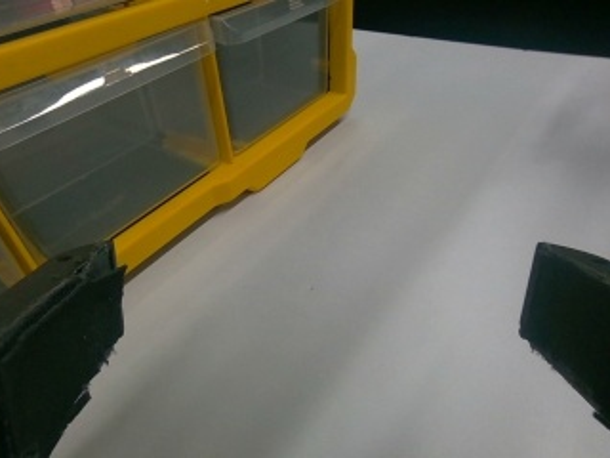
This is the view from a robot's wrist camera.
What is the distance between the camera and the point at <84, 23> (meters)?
approximately 0.152 meters

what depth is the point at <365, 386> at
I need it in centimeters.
approximately 17.0 centimeters

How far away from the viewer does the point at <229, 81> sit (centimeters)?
approximately 23.4 centimeters

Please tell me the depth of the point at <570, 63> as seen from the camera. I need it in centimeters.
approximately 41.0 centimeters

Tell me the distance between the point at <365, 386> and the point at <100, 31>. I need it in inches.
approximately 6.9 inches

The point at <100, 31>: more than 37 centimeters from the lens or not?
no

